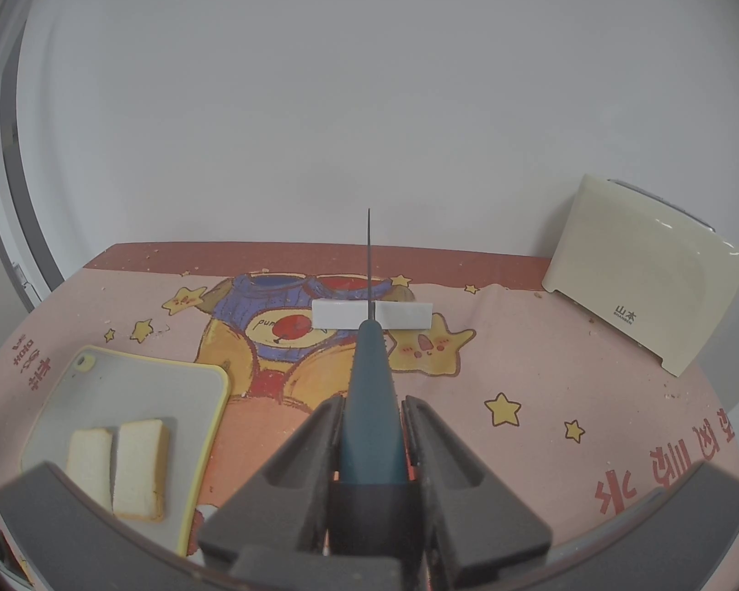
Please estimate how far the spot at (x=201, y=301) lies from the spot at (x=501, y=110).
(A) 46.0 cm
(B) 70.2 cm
A
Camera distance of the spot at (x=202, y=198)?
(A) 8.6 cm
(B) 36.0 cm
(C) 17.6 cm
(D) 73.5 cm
B
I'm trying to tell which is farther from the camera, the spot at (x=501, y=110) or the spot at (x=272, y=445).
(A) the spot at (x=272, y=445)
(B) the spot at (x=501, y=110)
B
